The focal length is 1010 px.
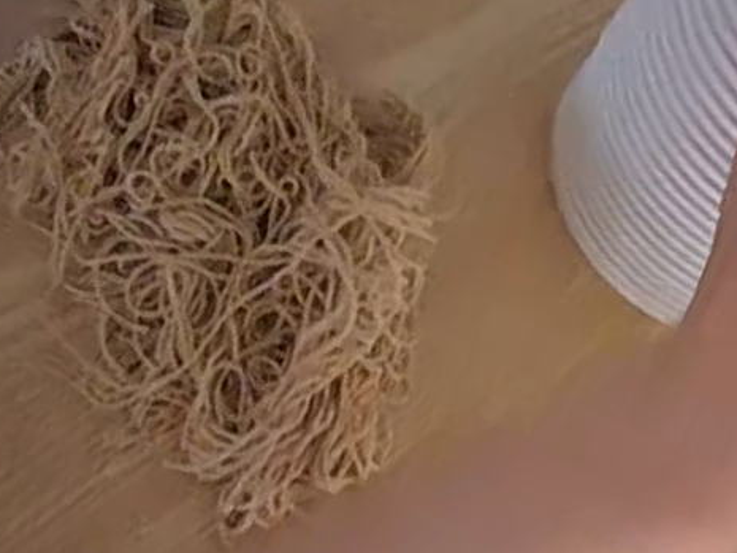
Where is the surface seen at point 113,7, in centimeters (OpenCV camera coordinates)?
(-11.6, -12.3, 44.2)

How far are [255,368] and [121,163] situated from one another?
4.00 inches

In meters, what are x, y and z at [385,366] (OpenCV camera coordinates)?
(0.005, 0.037, 0.427)

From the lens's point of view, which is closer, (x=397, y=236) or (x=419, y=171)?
(x=397, y=236)

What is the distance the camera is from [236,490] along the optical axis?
1.263 feet

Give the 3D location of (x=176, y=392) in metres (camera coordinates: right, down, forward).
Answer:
(-0.078, 0.046, 0.401)

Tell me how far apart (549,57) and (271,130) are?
168 mm

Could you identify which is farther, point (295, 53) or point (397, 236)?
point (295, 53)

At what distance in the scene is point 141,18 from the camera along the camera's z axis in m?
0.434

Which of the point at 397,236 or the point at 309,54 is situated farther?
the point at 309,54

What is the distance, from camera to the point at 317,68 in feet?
1.459

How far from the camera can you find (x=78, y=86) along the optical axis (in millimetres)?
418

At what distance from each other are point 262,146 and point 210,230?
41 millimetres

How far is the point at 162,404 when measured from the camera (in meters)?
0.402

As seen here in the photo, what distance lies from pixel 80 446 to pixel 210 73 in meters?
0.165

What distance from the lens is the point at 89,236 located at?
1.377 feet

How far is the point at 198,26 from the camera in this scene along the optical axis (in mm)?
428

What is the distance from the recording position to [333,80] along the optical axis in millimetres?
447

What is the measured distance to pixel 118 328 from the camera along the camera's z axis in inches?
16.30

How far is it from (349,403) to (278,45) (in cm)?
15.6

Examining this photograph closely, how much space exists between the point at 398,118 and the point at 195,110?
0.309 ft
